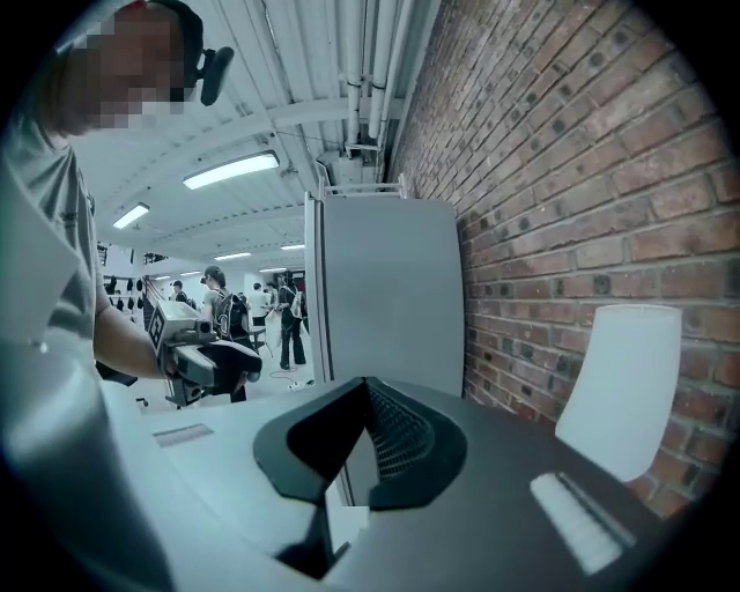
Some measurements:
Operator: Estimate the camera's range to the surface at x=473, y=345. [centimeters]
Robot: 64
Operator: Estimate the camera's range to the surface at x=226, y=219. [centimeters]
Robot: 284
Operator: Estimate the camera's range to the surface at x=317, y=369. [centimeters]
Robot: 54
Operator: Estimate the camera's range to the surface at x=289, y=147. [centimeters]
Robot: 156
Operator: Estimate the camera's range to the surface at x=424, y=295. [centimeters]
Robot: 58
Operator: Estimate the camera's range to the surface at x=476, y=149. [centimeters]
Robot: 46
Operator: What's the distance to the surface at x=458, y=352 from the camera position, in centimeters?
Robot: 60
